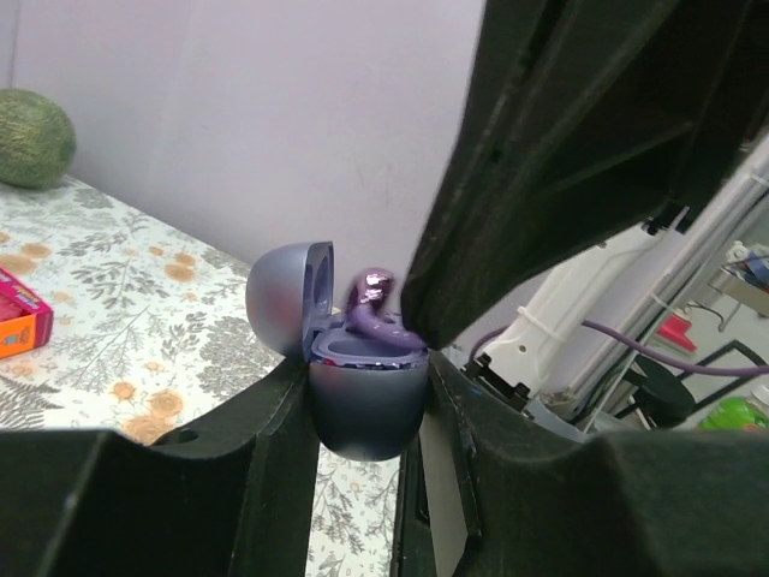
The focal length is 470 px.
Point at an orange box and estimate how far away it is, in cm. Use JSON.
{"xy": [25, 333], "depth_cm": 40.2}
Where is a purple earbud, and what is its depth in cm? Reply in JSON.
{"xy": [373, 287], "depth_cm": 12.2}
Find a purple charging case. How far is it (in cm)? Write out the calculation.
Position in the image: (367, 381)
Opposite edges: (282, 248), (405, 447)
Apparent span = √((405 - 282)² + (447 - 248)²) = 234 px
Real span ≈ 5.2 cm
Distance from the camera = focal length × real span / apparent span = 470 × 5.2 / 234 = 10.4 cm
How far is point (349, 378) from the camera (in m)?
0.10
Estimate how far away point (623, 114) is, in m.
0.11
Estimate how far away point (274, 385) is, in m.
0.10
